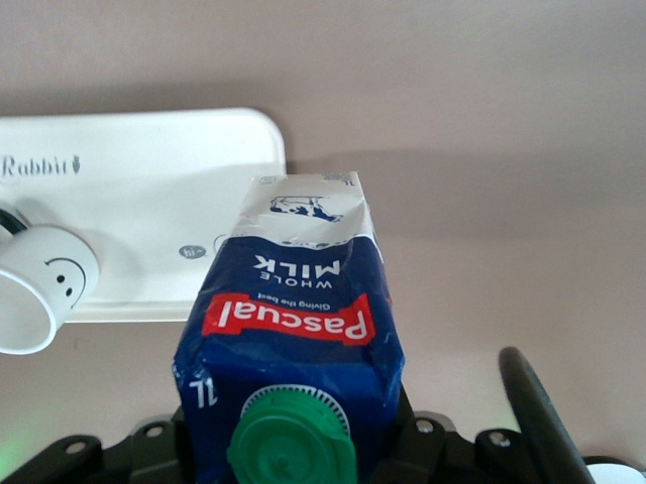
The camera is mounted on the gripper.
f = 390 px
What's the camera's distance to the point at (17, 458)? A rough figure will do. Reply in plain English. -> The camera is separated from the point at (17, 458) by 578 mm.
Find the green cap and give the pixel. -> (294, 443)
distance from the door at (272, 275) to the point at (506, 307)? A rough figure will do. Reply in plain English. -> I don't see the door anywhere in the frame.
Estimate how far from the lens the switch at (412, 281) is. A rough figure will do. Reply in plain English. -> I can't find the switch in this picture.
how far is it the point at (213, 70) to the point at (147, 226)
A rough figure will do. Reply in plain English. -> The 3D distance between the point at (213, 70) and the point at (147, 226) comes to 165 mm.
